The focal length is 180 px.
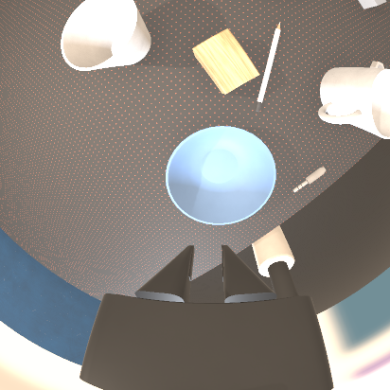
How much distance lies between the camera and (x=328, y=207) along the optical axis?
1.30 m

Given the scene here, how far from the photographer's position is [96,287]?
51.2cm

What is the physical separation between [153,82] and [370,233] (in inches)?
102.33

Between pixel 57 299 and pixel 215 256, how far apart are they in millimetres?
588

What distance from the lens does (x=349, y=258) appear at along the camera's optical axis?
5.654ft

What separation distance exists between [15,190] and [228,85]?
528 mm

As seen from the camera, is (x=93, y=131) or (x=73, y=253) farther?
(x=73, y=253)

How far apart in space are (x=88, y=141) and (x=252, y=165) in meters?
0.26

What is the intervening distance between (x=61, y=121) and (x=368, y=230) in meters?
2.62

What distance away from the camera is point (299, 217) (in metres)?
1.36

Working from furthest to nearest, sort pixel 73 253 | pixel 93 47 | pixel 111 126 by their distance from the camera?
pixel 73 253
pixel 111 126
pixel 93 47

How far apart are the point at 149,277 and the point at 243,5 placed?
1.904 feet

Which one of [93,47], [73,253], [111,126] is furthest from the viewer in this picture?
[73,253]

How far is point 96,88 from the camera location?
8.39 inches

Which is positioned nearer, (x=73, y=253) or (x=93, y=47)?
(x=93, y=47)

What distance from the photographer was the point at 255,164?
24.9cm

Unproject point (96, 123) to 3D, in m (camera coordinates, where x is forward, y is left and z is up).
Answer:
(0.242, 0.152, 0.107)

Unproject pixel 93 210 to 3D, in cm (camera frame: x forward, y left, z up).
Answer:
(33.1, 20.2, -3.0)

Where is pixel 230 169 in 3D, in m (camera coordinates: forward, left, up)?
(0.271, -0.053, 0.038)

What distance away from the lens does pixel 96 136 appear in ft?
0.83

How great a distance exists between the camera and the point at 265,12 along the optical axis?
5.71 inches

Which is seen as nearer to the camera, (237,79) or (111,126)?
(237,79)

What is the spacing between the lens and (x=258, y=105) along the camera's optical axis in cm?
21.5
